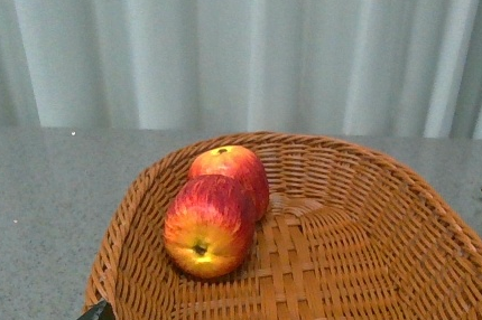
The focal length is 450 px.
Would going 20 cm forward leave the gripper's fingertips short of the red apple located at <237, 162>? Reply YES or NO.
YES
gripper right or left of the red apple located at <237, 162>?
right
